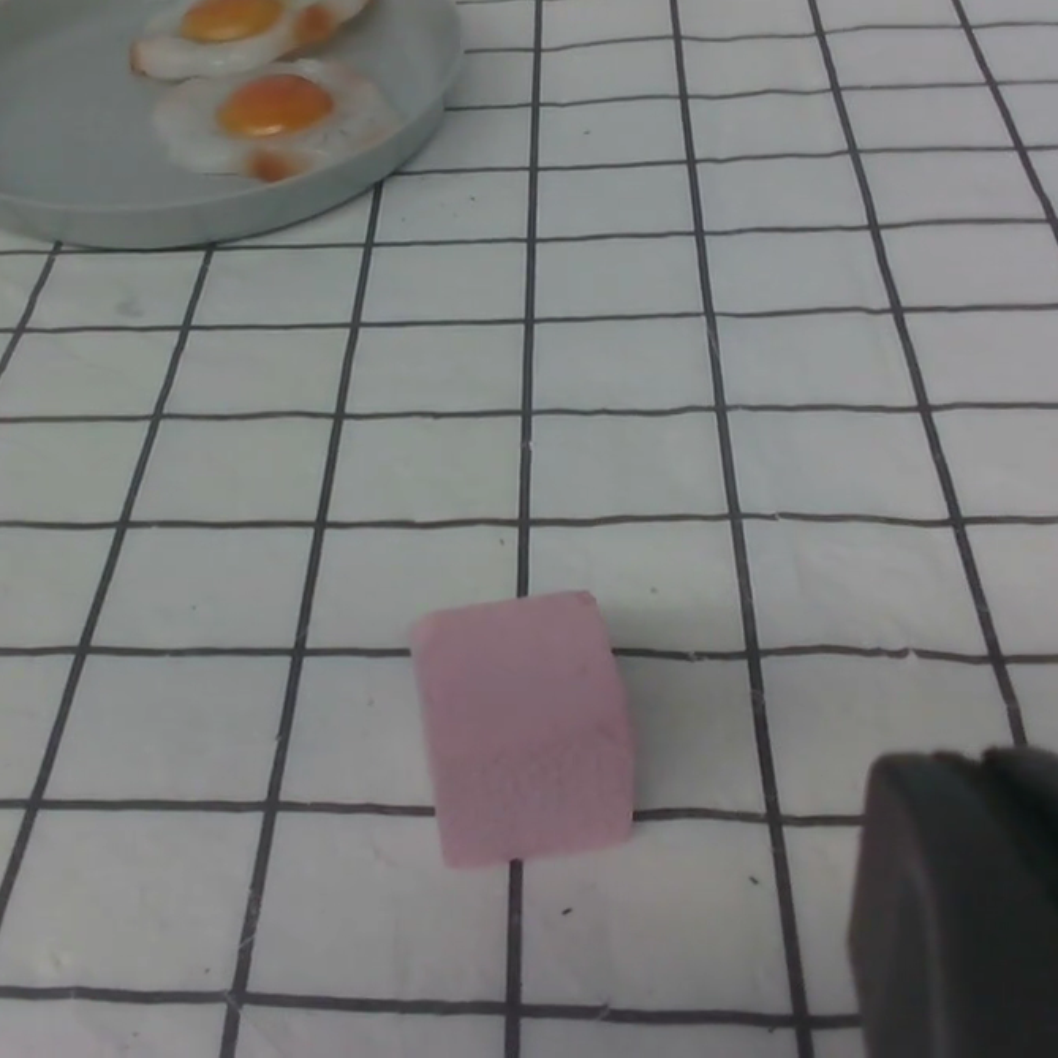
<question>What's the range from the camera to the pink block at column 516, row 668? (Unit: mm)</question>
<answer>About 253 mm from the camera.</answer>
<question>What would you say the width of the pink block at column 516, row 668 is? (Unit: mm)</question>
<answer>That'd be about 35 mm.</answer>
